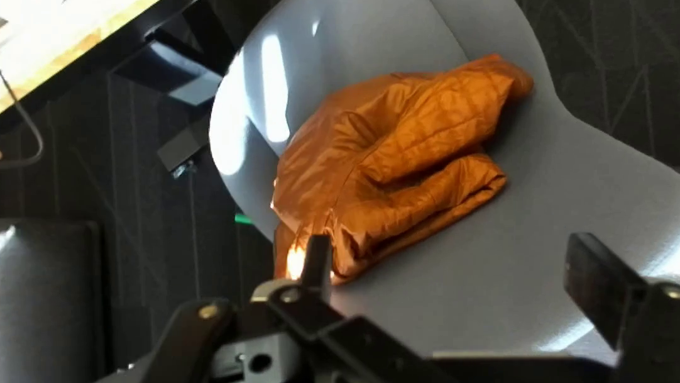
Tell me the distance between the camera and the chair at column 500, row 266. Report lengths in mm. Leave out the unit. 554
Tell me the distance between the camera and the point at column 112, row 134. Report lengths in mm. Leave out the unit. 1564
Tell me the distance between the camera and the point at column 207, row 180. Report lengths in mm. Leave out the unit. 1488
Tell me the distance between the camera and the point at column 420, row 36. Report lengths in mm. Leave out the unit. 948
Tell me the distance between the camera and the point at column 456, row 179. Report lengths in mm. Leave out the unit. 646
